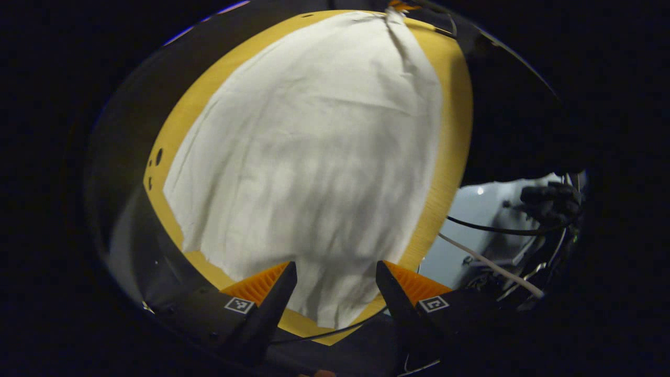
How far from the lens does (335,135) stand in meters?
0.173

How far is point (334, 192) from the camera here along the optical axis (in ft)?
0.563

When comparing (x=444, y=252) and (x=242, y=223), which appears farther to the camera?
(x=444, y=252)

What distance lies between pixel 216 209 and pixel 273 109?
170 millimetres

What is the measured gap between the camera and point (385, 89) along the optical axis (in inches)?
6.34

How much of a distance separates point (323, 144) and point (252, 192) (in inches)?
4.08

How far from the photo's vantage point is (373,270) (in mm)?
160

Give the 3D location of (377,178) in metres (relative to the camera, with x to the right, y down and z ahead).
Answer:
(0.043, -0.014, 0.166)

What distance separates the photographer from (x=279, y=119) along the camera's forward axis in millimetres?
181

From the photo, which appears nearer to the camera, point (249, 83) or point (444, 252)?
point (249, 83)

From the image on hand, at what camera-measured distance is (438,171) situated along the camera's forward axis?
0.161 meters

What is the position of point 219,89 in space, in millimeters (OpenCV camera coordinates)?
(-242, -242, 222)

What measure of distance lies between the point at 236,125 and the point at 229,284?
0.273 m

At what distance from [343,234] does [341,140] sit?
11.4 centimetres

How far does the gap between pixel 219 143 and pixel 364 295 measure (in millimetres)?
301

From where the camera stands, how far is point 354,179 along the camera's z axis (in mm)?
170

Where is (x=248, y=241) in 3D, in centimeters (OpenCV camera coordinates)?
(-10.6, 7.0, 17.8)

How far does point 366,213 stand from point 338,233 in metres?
0.037

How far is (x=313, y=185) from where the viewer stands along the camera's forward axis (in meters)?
0.175

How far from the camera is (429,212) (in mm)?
162
